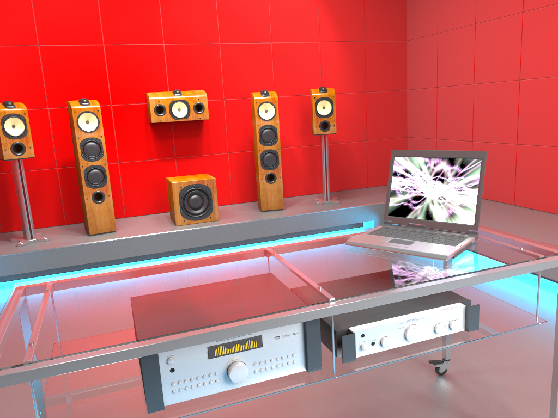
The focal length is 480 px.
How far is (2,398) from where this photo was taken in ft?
6.80

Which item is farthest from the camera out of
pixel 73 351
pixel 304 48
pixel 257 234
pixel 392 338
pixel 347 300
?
pixel 304 48

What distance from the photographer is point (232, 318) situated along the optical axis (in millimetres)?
1094

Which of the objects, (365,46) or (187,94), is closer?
(187,94)

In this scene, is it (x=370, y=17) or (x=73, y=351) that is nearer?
(x=73, y=351)

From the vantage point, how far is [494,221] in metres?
3.50

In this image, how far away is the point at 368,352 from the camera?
4.20ft

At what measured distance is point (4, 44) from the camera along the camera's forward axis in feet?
12.5

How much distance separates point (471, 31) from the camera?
4.18m

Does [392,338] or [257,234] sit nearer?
[392,338]

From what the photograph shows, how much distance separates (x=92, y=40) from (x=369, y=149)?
2.84m

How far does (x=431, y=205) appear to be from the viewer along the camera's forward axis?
1671 millimetres

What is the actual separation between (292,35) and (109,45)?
1.67 meters

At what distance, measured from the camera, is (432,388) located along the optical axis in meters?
1.96

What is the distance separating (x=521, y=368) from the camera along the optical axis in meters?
2.07

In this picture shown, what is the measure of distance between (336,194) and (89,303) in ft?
12.7

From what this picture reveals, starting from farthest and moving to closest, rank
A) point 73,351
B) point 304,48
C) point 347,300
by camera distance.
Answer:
point 304,48, point 347,300, point 73,351

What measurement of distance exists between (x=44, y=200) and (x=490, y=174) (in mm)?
3836

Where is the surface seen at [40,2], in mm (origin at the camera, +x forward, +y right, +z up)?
(3860, -1904, 1648)

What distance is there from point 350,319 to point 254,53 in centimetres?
368

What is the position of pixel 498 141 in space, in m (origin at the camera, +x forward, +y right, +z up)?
(4.04, 1.84, 0.57)

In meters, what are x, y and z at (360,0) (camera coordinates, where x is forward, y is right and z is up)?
(4.79, 0.81, 2.07)

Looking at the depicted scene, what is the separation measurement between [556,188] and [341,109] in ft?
7.02
